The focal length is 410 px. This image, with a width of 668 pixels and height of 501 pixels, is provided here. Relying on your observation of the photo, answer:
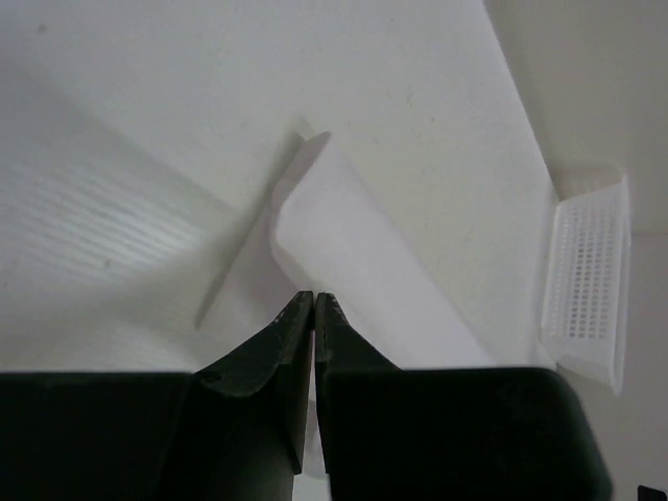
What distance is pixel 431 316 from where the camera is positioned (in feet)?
1.228

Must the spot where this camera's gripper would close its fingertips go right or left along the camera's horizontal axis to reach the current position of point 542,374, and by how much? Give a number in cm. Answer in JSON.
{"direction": "right", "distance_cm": 2.3}

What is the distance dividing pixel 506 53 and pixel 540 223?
27.1cm

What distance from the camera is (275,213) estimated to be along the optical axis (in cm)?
22.4

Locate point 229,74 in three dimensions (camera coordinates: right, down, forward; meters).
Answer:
(-0.048, -0.090, 0.201)

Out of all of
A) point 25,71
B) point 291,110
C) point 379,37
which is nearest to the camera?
point 25,71

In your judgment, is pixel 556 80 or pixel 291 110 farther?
pixel 556 80

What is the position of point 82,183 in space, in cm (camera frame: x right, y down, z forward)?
(-9.2, -2.8, 15.3)

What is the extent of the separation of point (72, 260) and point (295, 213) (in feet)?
0.387

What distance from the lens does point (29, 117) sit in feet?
0.460

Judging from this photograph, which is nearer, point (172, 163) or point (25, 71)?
point (25, 71)

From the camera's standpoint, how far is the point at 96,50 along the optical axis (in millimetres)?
156

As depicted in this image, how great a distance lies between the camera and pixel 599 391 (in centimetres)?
76.9

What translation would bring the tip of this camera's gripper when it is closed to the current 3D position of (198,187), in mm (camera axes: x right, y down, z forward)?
(-55, -49, 41)

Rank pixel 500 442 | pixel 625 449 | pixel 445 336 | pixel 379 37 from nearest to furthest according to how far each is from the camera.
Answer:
pixel 500 442
pixel 379 37
pixel 445 336
pixel 625 449

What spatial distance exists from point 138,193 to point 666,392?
35.96 inches

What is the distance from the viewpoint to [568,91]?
0.571m

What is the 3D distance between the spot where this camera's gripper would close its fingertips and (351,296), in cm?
13.7

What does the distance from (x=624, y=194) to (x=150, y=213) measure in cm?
77.8

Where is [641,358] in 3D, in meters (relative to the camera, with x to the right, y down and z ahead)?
(0.592, 0.192, 0.755)

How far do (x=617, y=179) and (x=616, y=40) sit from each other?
0.278m

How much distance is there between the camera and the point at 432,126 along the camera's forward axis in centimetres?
36.5

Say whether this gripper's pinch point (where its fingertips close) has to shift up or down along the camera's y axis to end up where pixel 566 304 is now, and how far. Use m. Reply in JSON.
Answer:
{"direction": "down", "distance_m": 0.062}

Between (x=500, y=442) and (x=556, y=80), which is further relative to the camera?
(x=556, y=80)

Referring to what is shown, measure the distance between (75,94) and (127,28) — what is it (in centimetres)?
3.7

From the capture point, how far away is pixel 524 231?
0.590 meters

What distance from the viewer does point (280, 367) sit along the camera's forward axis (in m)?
0.080
